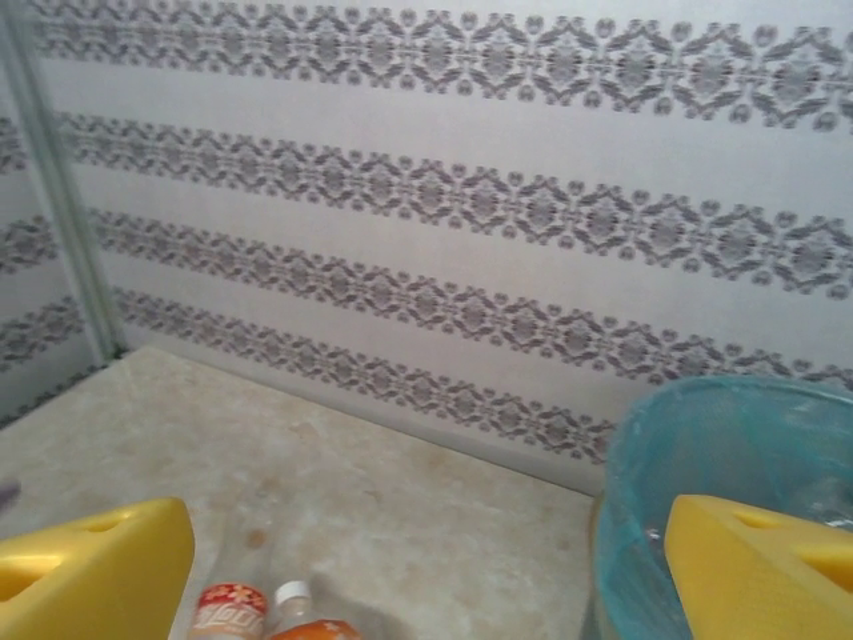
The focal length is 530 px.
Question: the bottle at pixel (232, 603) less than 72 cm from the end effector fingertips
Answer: Yes.

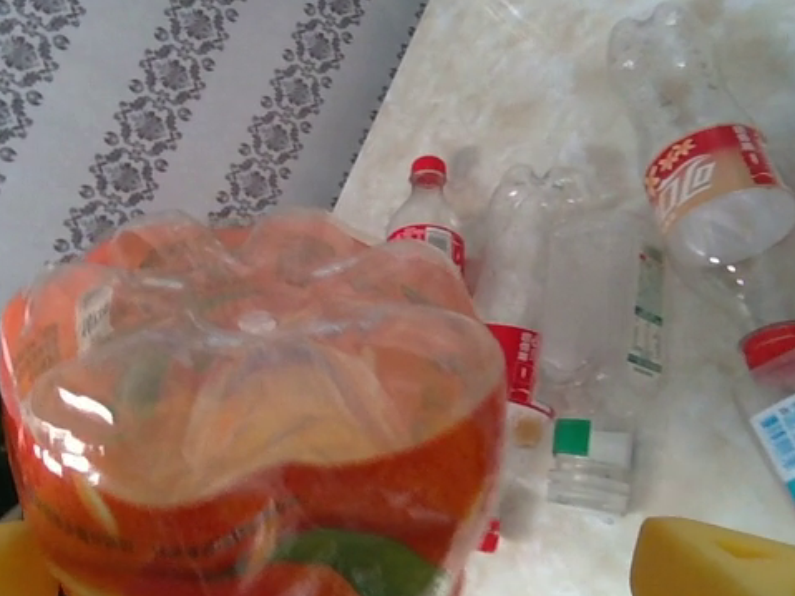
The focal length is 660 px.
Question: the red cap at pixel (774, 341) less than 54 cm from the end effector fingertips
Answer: Yes.

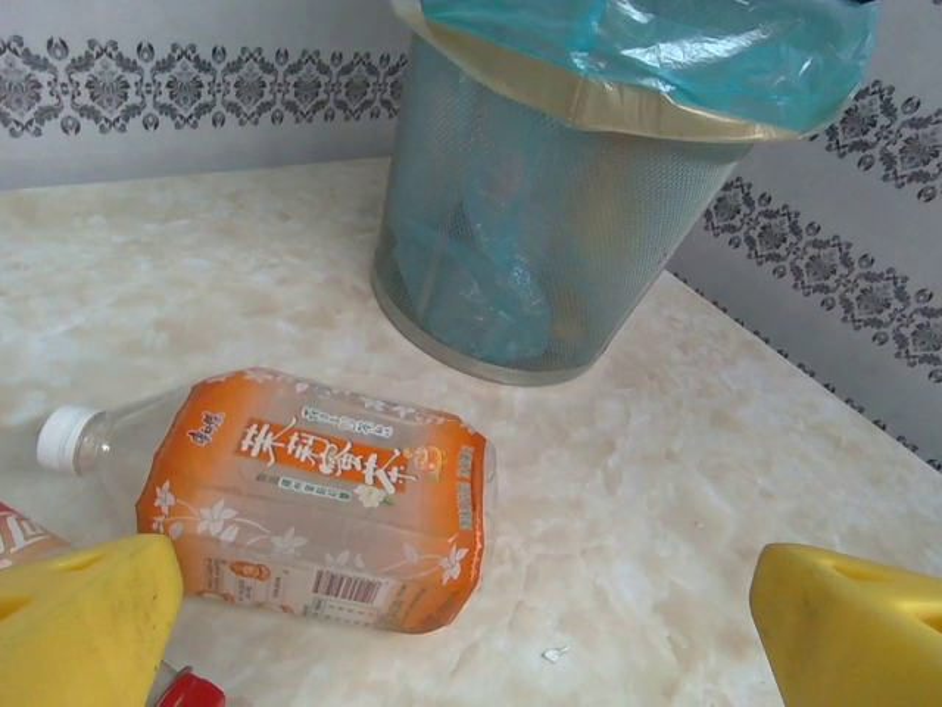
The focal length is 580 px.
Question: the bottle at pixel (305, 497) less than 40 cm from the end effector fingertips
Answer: Yes.

